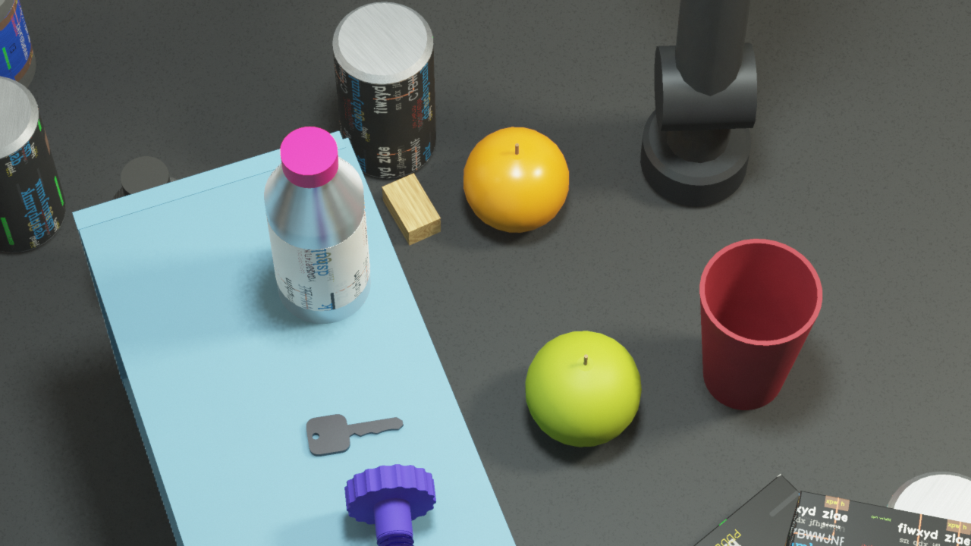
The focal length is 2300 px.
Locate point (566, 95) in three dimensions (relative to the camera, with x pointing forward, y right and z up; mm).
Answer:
(1629, 57, 126)

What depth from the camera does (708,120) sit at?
1503 millimetres

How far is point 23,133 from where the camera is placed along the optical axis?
4.809ft

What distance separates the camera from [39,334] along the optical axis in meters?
1.531

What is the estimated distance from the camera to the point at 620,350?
1460mm

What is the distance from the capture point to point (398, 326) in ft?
4.285

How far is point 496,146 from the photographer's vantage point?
60.27 inches

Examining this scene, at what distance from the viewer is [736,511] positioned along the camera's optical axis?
142.7 cm

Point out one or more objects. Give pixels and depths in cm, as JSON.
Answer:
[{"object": "cup", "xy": [755, 309], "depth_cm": 149.7}, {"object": "can", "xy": [386, 88], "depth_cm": 149.5}]

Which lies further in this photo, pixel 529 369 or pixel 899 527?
pixel 529 369

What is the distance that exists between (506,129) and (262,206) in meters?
0.255

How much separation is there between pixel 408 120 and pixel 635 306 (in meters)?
0.197

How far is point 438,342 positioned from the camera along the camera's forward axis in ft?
5.017

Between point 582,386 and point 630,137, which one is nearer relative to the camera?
point 582,386

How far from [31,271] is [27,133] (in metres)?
0.125

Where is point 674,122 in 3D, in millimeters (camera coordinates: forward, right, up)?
(1503, 124, 98)

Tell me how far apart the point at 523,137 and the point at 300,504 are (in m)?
0.378
